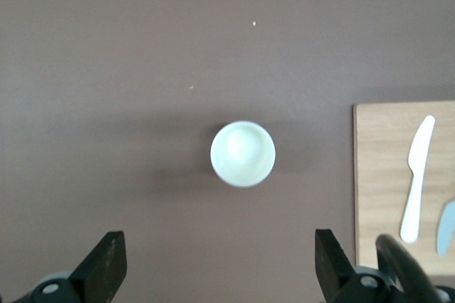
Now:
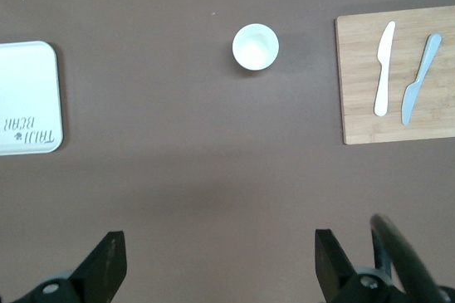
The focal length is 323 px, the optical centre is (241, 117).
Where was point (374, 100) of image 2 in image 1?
[401, 219]
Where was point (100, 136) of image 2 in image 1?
[35, 239]
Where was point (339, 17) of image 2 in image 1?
[359, 105]
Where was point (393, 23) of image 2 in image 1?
[431, 119]
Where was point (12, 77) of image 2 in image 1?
out of view
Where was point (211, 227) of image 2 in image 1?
out of view
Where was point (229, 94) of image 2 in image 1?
[207, 196]
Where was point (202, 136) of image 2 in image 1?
[168, 249]
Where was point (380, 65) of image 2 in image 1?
[411, 173]
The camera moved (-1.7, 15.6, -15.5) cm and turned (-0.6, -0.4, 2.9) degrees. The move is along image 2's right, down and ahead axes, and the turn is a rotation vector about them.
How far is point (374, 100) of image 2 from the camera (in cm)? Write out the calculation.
In image 1: (401, 219)
Lens distortion: small
With the camera's turn undone = (401, 219) rotated by (0.6, 0.4, -2.9) degrees = (408, 207)
Shift in y = 207 − 100 = 107 px
Pixels from centre = 207 − 117 = 90 px
Depth = (focal length × move down − pixels from centre × move ahead) ÷ shift = (323 × 15.6 − 90 × (-15.5)) ÷ 107 = (5038.8 − (-1395)) ÷ 107 = 6433.8 ÷ 107 = 60.1 cm
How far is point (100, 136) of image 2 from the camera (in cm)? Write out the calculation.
In image 1: (35, 239)
Lens distortion: small
With the camera's turn undone = (35, 239) rotated by (0.6, 0.4, -2.9) degrees = (45, 245)
Shift in y = 245 − 136 = 109 px
Pixels from centre = 245 − 117 = 128 px
Depth = (focal length × move down − pixels from centre × move ahead) ÷ shift = (323 × 15.6 − 128 × (-15.5)) ÷ 109 = (5038.8 − (-1984)) ÷ 109 = 7022.8 ÷ 109 = 64.4 cm
